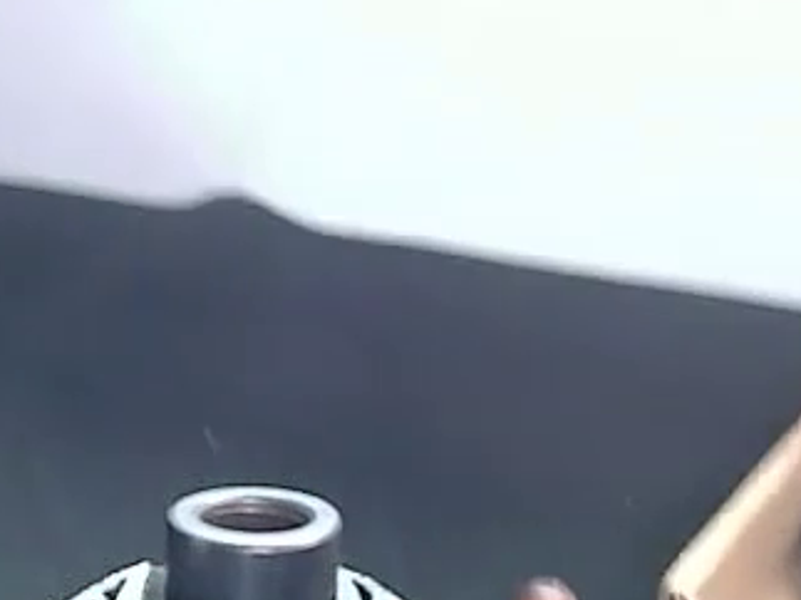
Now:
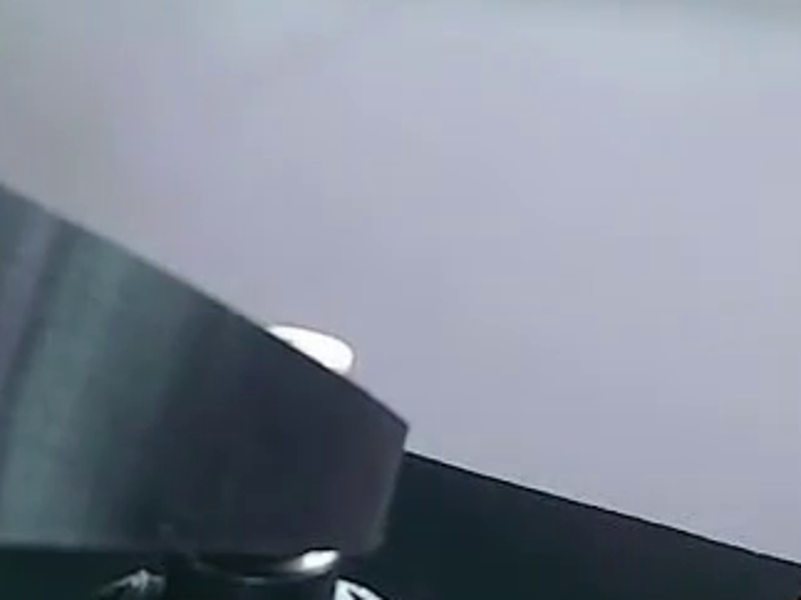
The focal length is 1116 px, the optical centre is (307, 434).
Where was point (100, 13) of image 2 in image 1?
out of view
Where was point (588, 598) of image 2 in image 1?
[648, 375]
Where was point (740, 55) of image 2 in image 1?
out of view
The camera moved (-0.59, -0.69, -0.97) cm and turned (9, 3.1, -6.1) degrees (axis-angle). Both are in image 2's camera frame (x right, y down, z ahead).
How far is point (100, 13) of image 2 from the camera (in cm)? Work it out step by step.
Match in image 1: out of view, so can't triangulate
Depth ≈ 54.1 cm
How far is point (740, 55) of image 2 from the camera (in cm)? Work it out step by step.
Match in image 1: out of view, so can't triangulate
Depth ≈ 41.5 cm
